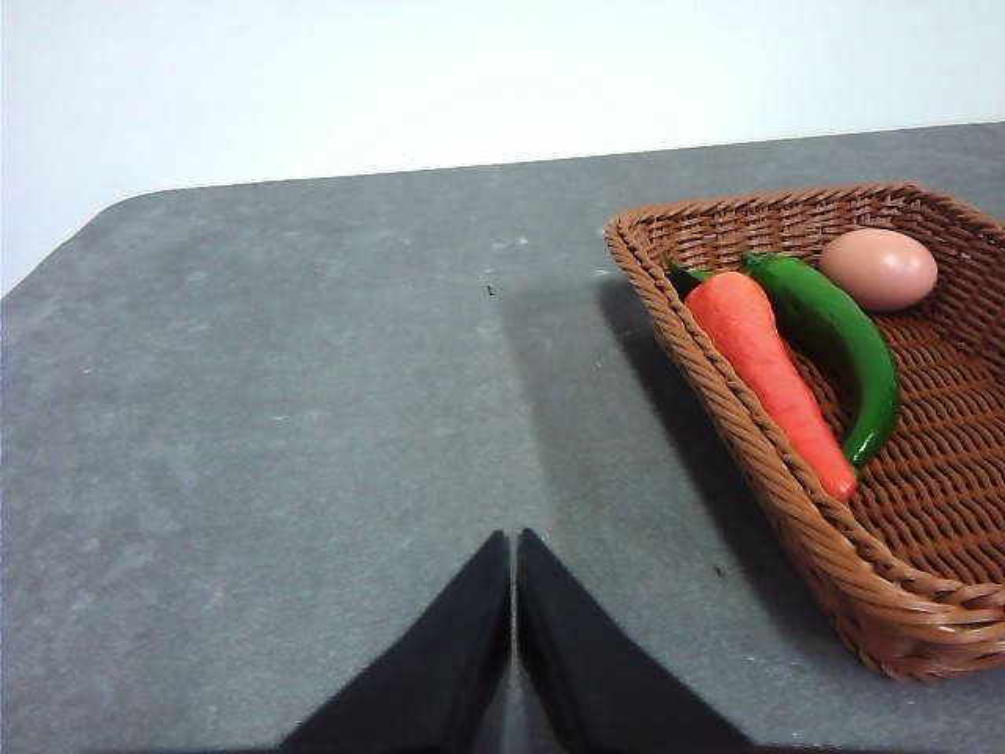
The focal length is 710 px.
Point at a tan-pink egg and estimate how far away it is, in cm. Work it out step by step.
Position in the image: (880, 267)
Edge pixels: (846, 235), (921, 301)
Apparent span = √((921 − 846)² + (301 − 235)²) = 100 px
True span ≈ 5.3 cm
Depth = focal length × true span / apparent span = 710 × 5.3 / 100 = 37.6 cm
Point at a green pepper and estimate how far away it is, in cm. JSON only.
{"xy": [840, 347], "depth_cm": 33.4}
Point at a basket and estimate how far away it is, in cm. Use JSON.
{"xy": [754, 432], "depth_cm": 23.5}
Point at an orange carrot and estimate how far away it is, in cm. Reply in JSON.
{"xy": [770, 369], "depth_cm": 30.5}
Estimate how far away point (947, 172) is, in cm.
62.1
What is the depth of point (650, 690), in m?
0.074
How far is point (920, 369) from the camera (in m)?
0.350
